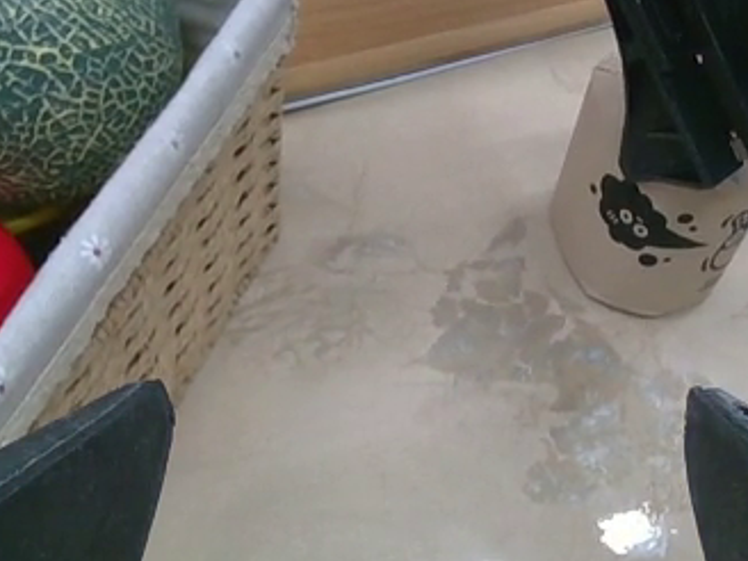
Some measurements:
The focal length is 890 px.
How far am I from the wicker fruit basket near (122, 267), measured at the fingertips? 162 millimetres
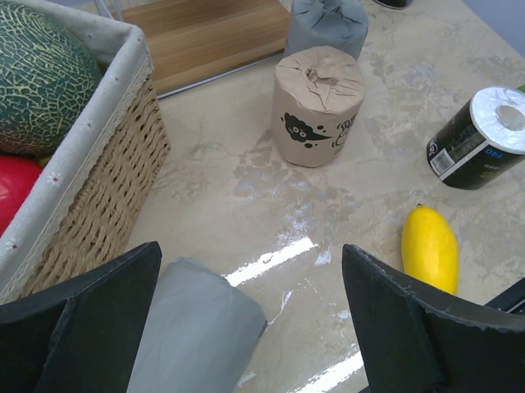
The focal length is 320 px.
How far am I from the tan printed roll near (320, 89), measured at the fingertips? 261 millimetres
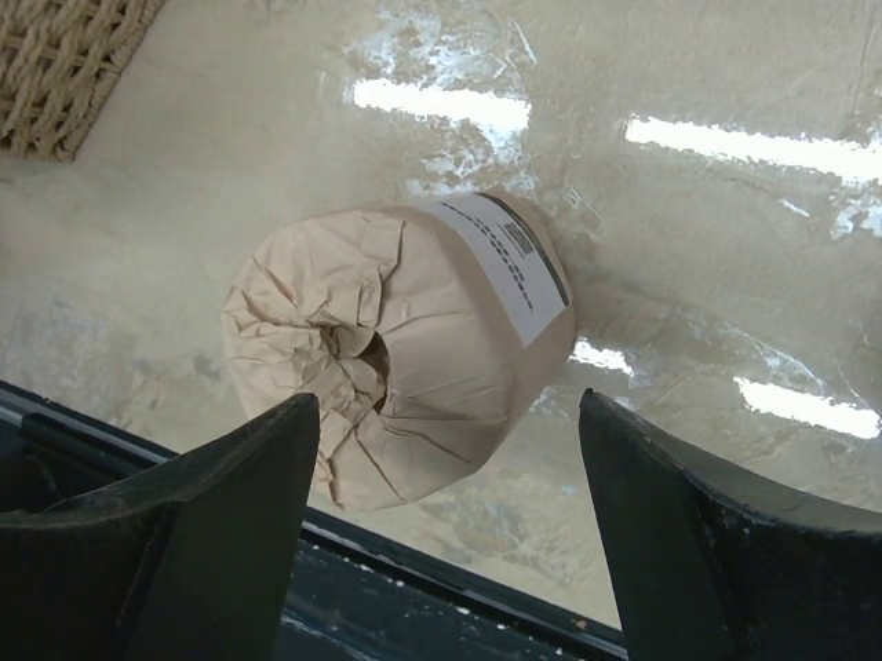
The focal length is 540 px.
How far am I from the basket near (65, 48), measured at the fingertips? 305 millimetres
